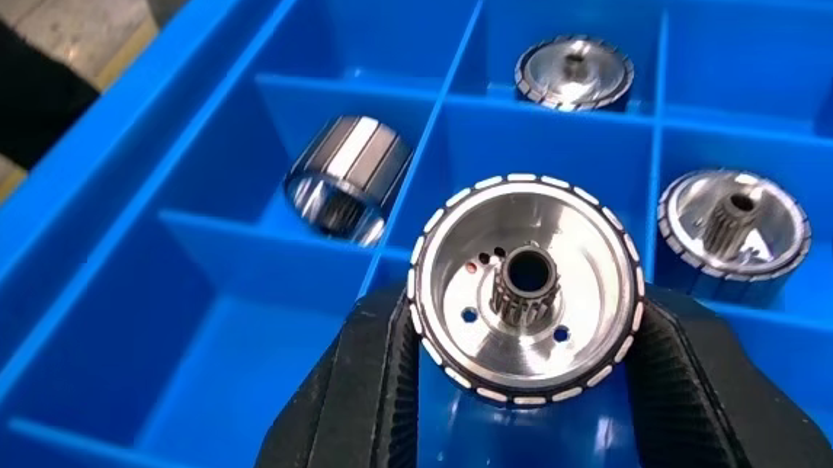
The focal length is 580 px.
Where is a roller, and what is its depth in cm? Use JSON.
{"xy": [526, 288], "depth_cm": 9.5}
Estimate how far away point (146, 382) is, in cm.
13.3
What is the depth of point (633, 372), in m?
0.09
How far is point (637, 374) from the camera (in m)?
0.09
